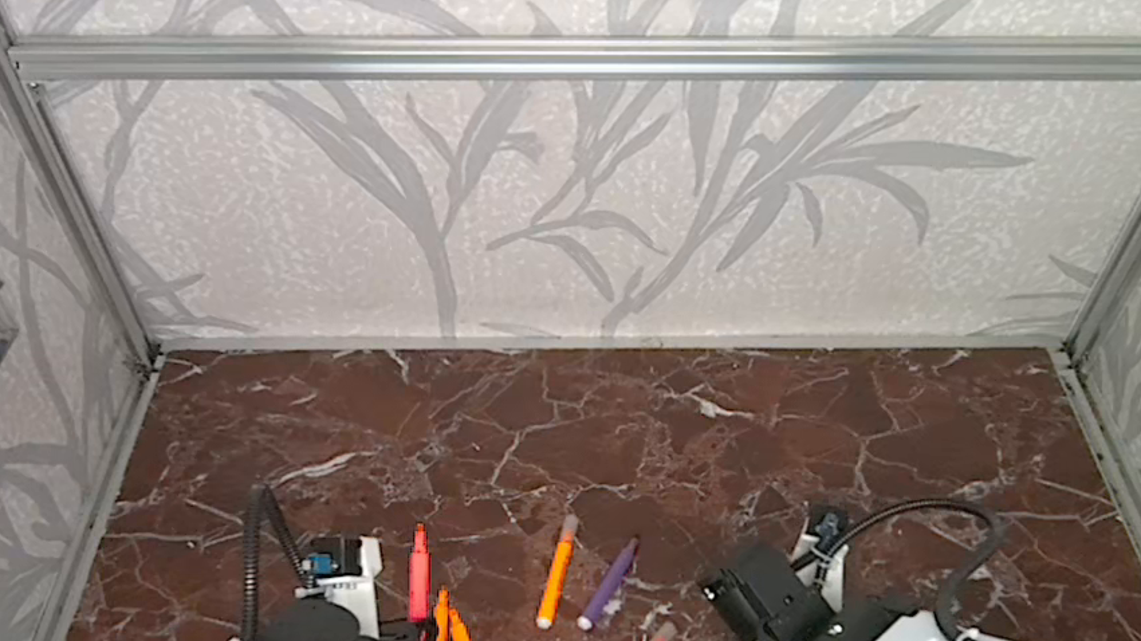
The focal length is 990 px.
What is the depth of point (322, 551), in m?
0.71
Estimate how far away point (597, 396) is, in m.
1.19
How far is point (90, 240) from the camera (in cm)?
110.6
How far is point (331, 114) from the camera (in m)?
1.03
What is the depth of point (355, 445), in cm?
114.3
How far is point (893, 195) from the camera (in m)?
1.12
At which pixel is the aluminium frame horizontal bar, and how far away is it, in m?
(31, 56), 0.955 m
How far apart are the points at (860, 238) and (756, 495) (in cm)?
33.6
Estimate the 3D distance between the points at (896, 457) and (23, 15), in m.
1.01
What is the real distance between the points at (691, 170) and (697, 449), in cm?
31.4
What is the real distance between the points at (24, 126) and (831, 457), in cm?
92.5
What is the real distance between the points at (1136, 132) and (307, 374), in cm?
98.0
